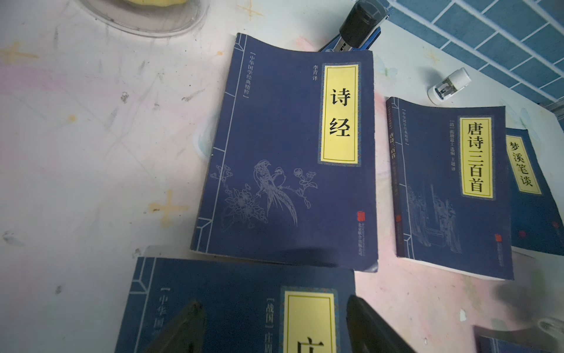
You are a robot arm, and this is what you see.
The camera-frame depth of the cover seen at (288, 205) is 148 millimeters.
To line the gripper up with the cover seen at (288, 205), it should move 10 millimeters to the right and 11 millimeters up.
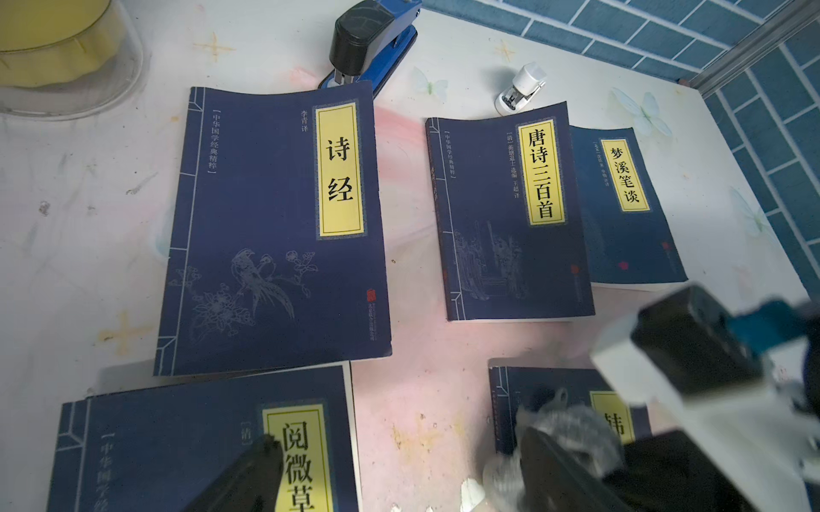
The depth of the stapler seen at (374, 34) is 204 millimeters.
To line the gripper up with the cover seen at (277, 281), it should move 77 millimeters to the left and 3 millimeters up.
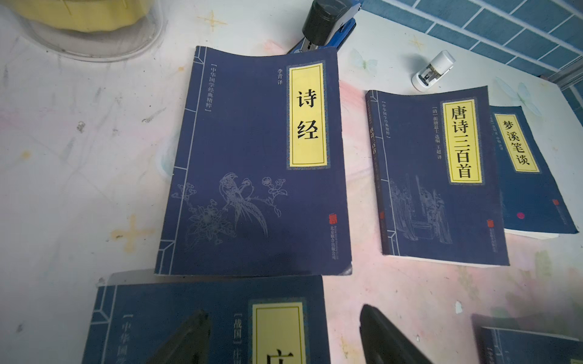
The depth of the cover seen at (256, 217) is 149 millimeters.
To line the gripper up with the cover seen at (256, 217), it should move 21 millimeters to the left and 6 millimeters up.
